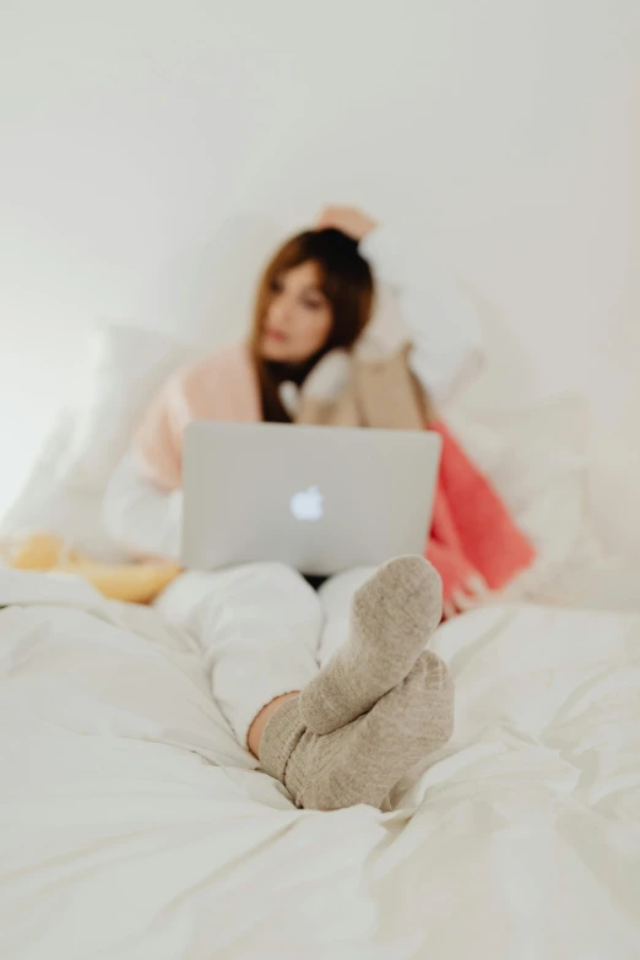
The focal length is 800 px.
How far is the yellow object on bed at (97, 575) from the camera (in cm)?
149.6
